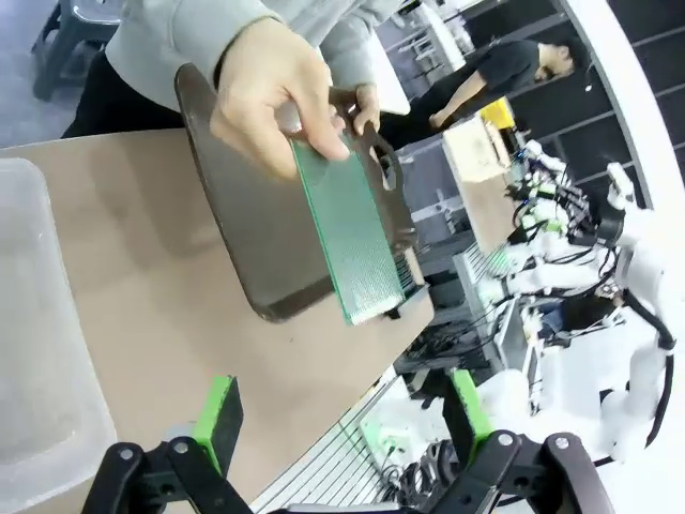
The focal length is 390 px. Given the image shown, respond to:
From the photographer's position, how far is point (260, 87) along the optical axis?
24.4 centimetres

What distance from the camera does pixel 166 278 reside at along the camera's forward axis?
1.679 feet

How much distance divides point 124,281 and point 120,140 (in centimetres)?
21.6

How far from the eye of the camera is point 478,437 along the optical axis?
3.94 inches

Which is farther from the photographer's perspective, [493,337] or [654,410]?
[493,337]

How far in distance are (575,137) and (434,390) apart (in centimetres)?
444.0

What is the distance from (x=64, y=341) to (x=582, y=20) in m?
6.238

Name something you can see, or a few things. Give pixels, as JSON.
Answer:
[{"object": "offered PCB", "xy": [353, 229]}]

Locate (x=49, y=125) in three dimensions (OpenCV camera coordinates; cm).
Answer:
(-112.4, -51.6, 110.3)

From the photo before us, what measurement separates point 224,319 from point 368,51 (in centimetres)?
56.1

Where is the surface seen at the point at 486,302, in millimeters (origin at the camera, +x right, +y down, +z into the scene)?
(740, 216, 1901)

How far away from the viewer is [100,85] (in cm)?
53.8

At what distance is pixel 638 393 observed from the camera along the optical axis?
2.104 feet

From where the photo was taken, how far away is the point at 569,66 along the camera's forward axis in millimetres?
1652

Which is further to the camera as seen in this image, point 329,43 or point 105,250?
point 329,43

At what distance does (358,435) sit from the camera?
0.926 meters

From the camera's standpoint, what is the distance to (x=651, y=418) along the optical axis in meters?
0.616

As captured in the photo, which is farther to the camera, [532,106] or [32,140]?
[532,106]
